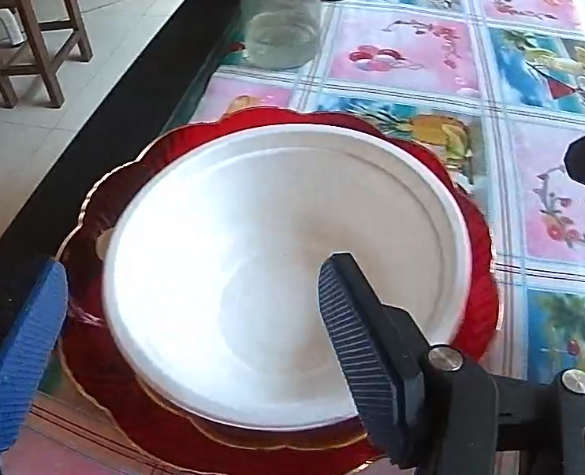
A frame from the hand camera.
Which is farther away in this picture, the spot at (538, 97) or the spot at (105, 31)?
The farther one is the spot at (105, 31).

So is the spot at (553, 91) further from the camera than 0.18 m, would you say? (Y/N)
Y

Compute the depth of the spot at (92, 42) in camera coordinates. Answer in m. No need to be exact.
Close to 1.7 m.

The spot at (61, 7) closer than 4 m to the lens? (Y/N)
Y

